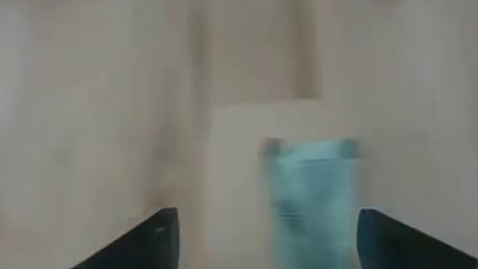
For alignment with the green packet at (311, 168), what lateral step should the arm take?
Around 1.7 cm to the right.
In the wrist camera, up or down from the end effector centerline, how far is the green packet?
That's 0.3 cm up, gripper frame.
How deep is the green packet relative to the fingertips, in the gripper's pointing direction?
The green packet is 3.4 cm ahead.
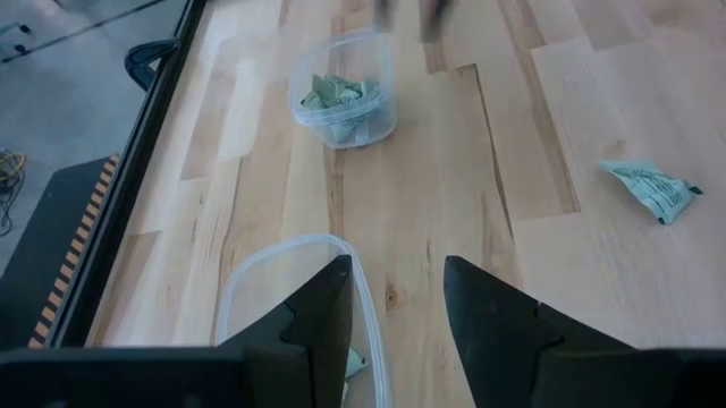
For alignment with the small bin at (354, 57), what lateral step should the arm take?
Around 2.3 cm to the left.
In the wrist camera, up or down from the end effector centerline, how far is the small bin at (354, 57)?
That's 7.2 cm up, gripper frame.
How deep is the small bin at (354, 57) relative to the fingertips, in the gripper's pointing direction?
The small bin at (354, 57) is 30.9 cm ahead.
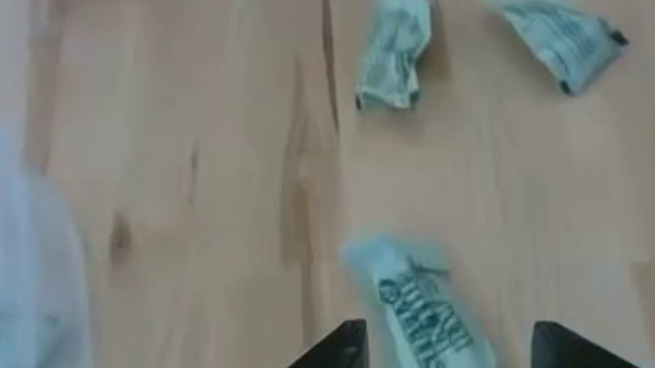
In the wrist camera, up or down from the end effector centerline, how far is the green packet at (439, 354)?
That's 3.3 cm down, gripper frame.
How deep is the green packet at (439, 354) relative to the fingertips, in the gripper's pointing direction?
The green packet at (439, 354) is 5.3 cm ahead.
